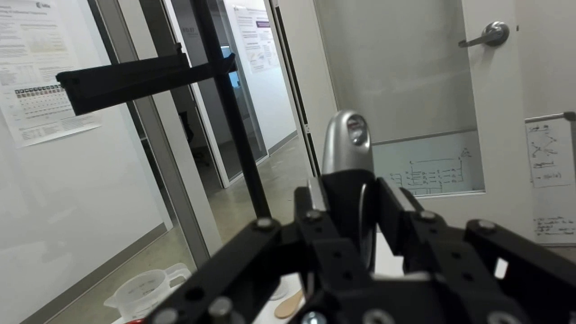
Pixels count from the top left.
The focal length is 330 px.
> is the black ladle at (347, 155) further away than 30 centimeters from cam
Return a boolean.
false
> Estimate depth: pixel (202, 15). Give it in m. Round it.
0.54 meters
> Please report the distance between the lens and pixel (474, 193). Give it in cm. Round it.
162 centimeters
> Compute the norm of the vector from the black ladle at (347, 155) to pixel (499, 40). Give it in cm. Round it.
152 centimeters
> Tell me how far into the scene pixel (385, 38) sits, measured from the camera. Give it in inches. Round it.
60 inches
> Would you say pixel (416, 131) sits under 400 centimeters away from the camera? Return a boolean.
true
